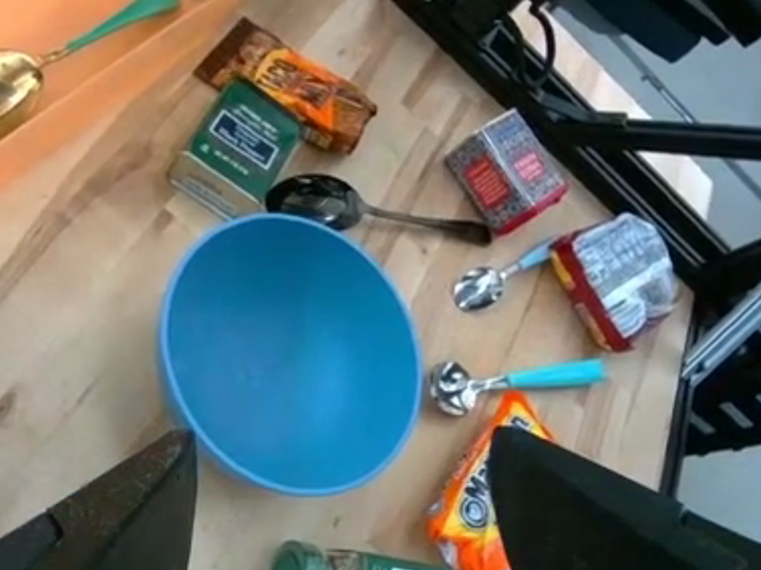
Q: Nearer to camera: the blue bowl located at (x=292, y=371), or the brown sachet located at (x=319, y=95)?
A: the blue bowl
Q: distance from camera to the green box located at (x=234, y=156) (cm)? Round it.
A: 40 cm
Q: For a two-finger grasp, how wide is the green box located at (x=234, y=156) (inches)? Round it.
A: 2 in
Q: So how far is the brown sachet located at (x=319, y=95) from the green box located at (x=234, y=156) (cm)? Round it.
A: 10 cm
